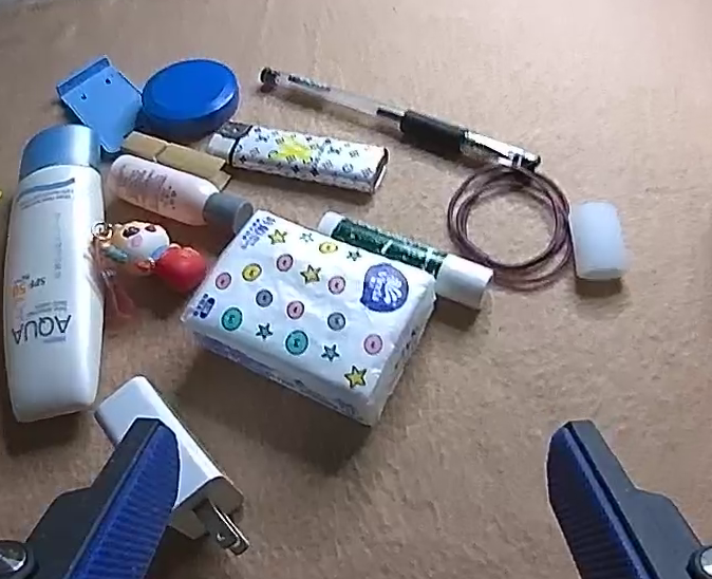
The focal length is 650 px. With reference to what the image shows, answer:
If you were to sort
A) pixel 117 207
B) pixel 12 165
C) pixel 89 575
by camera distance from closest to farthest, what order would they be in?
pixel 89 575 → pixel 117 207 → pixel 12 165

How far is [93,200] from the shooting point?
0.27 meters

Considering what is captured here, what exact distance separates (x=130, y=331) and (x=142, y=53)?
0.19 m

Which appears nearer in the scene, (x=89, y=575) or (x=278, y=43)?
(x=89, y=575)

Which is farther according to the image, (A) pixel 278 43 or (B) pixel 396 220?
(A) pixel 278 43

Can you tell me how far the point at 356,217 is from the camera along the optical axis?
0.901 feet

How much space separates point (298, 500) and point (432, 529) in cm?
4.6

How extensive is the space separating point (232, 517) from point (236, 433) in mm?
31

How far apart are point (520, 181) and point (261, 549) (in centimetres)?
18.2

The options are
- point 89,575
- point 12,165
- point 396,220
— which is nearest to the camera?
point 89,575

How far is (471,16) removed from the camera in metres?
0.34

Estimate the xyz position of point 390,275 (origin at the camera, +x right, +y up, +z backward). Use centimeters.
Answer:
(1.2, 0.5, -22.5)

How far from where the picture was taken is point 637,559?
0.256 ft

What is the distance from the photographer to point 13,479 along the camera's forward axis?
227 millimetres

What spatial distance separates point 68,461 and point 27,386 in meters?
0.03

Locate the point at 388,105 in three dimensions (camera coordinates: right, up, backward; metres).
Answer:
(0.015, 0.087, -0.299)

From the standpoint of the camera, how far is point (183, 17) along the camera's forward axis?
0.37 m

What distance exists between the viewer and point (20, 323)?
0.774ft

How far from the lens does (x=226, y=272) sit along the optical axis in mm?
233

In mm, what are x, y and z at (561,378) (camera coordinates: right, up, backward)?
(74, -33, -227)

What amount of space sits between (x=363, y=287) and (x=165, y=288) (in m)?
0.09

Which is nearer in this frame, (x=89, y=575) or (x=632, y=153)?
(x=89, y=575)

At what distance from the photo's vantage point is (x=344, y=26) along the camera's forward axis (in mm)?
344
